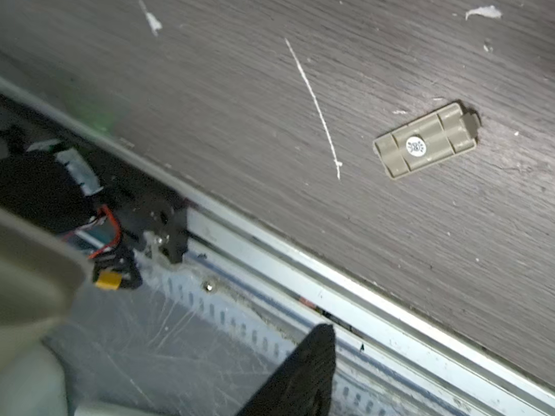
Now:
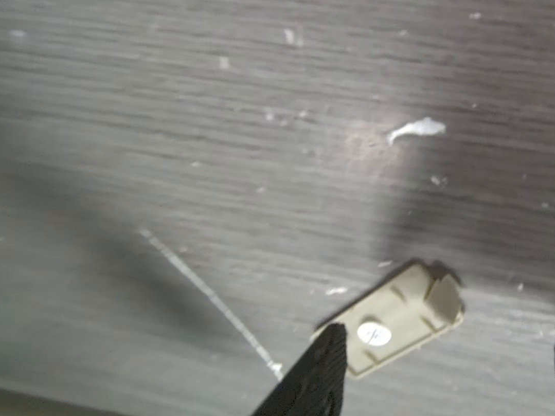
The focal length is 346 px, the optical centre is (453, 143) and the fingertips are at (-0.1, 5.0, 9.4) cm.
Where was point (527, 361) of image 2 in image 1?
[506, 190]
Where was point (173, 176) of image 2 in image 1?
[323, 7]
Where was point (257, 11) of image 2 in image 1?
out of view
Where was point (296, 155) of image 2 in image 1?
[406, 11]
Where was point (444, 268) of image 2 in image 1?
[474, 110]
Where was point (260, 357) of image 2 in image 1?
[331, 153]
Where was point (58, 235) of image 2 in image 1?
[226, 31]
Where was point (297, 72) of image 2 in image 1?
out of view
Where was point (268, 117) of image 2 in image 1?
out of view
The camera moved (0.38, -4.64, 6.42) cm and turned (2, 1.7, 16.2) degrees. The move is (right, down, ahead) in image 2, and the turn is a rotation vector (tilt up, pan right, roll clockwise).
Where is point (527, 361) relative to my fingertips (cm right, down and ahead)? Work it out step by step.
Same point in image 1: (506, 190)
Lens distortion: small
Corrected for the turn = (506, 190) rotated by (-2, -1.7, -16.2) degrees = (509, 187)
Shift in y = 187 - 361 = -174 px
Pixels from centre = 187 - 143 = 44 px
Depth = (focal length * move down - pixels from centre * move ahead) / shift = (346 * (-4.64) - 44 * 6.42) / (-174) = (-1605.44 - 282.48) / (-174) = -1887.92 / (-174) = 10.9 cm
Right of the camera: about 2.4 cm
Down from the camera: about 6.4 cm
Offset = (right, down, depth) - fingertips = (2.4, 6.4, 10.9) - (-0.1, 5.0, 9.4) = (2.5, 1.4, 1.5) cm
Would the fingertips close on that exact spot? no
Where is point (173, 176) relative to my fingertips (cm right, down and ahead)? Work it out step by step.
Same point in image 1: (323, 7)
Lens distortion: small, but non-square pixels can throw off triangulation
Estimated depth: about 10.9 cm
Right of the camera = (x - centre x) * depth / focal length = (173 - 453) * 10.9 / 346 = -8.8 cm
Down from the camera = (y - centre y) * depth / focal length = (176 - 143) * 10.9 / 346 = 1.0 cm
Offset = (right, down, depth) - fingertips = (-8.8, 1.0, 10.9) - (-0.1, 5.0, 9.4) = (-8.7, -4.0, 1.5) cm
Would the fingertips close on that exact spot? no
